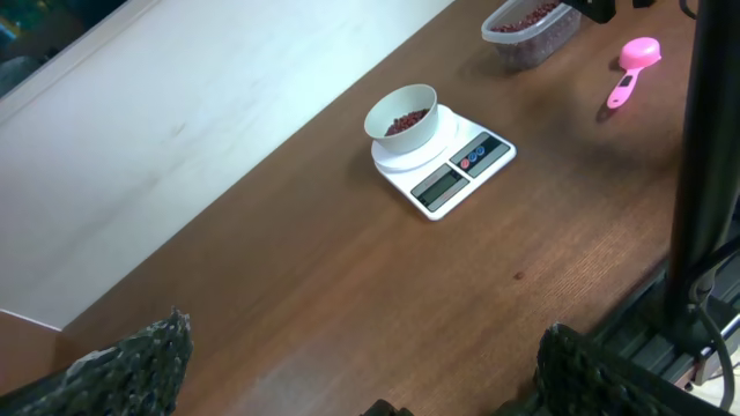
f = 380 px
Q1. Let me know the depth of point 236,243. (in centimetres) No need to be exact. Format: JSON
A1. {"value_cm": 72}

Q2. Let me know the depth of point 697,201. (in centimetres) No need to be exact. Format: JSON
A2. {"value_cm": 20}

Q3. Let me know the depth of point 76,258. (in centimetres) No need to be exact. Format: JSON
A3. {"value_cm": 80}

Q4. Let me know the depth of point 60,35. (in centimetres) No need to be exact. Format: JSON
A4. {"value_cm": 66}

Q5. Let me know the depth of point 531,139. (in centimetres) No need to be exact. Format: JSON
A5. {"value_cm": 52}

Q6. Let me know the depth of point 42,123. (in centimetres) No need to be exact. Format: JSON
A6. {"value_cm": 67}

